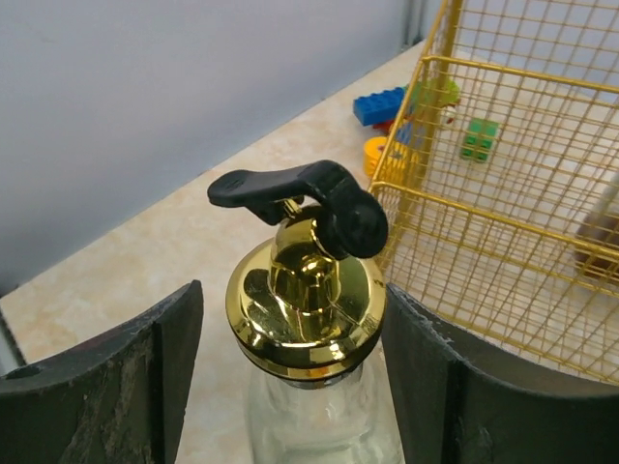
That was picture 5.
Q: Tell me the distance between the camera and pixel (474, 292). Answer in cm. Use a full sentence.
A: Looking through the camera, pixel (474, 292) is about 38.2 cm away.
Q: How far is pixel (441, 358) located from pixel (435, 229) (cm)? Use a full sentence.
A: The distance from pixel (441, 358) to pixel (435, 229) is 36.2 cm.
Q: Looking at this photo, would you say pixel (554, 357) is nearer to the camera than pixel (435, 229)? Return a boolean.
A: true
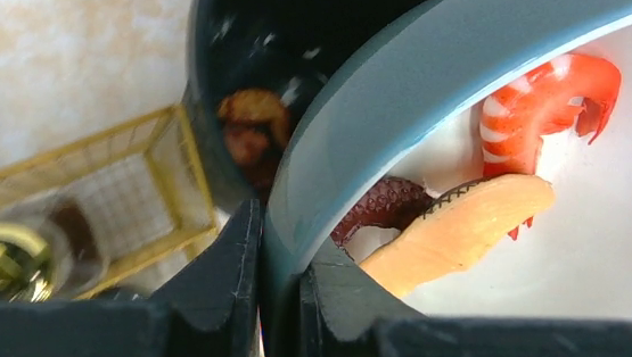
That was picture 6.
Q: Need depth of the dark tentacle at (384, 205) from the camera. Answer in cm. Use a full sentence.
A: The distance between the lens and the dark tentacle at (384, 205) is 17.0 cm.
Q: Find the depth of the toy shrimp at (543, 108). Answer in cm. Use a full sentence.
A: Measured from the camera, the toy shrimp at (543, 108) is 16.7 cm away.
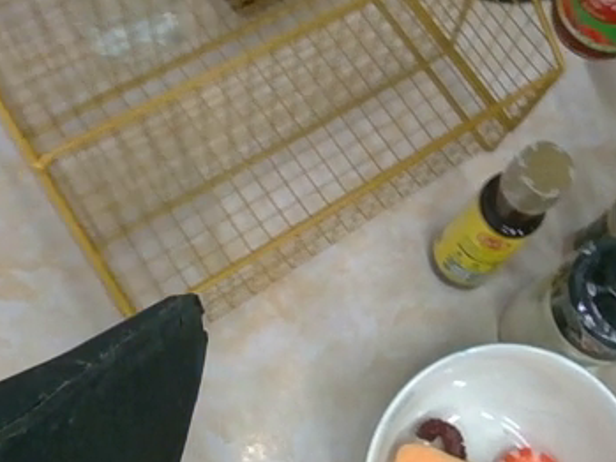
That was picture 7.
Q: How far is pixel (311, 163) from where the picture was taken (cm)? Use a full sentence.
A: Pixel (311, 163) sits 49.6 cm from the camera.
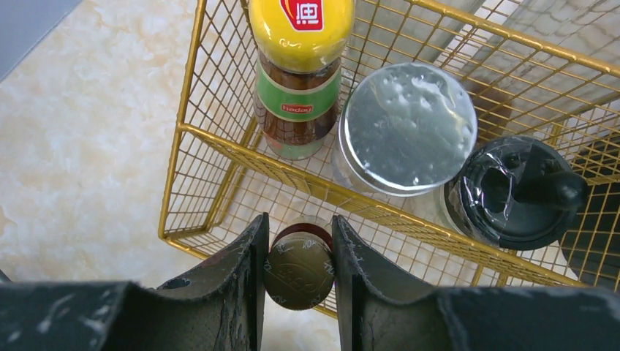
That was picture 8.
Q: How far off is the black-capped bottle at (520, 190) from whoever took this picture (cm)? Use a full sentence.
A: The camera sees the black-capped bottle at (520, 190) at a depth of 16.1 cm.
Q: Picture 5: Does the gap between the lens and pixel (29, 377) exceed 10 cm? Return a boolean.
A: false
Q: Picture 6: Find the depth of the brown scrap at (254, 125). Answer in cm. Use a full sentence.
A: Looking through the camera, the brown scrap at (254, 125) is about 47.5 cm away.
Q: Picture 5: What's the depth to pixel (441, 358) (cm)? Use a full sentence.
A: Pixel (441, 358) appears at a camera distance of 8.4 cm.
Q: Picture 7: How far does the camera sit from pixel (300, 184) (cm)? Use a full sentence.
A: Pixel (300, 184) lies at roughly 49.0 cm from the camera.
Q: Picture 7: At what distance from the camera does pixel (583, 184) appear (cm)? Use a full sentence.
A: Looking through the camera, pixel (583, 184) is about 50.9 cm away.
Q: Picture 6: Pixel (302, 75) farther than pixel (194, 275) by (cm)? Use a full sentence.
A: The distance from the camera to pixel (302, 75) minus the distance to pixel (194, 275) comes out to 40.2 cm.
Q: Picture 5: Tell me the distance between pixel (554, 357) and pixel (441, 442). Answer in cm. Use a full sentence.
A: The distance of pixel (554, 357) from pixel (441, 442) is about 30.6 cm.
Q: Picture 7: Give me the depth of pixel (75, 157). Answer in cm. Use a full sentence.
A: The camera depth at pixel (75, 157) is 48.2 cm.
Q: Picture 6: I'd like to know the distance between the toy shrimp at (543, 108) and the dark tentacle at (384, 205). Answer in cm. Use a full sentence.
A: The Euclidean distance from the toy shrimp at (543, 108) to the dark tentacle at (384, 205) measures 6.1 cm.
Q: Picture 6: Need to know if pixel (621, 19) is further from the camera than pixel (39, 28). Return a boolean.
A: false
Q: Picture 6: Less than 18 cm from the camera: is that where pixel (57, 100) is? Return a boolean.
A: false
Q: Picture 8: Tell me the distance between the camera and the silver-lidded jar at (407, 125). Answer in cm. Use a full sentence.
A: The range from the camera to the silver-lidded jar at (407, 125) is 13.0 cm.
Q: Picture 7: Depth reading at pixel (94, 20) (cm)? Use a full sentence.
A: The distance between the lens and pixel (94, 20) is 43.7 cm.
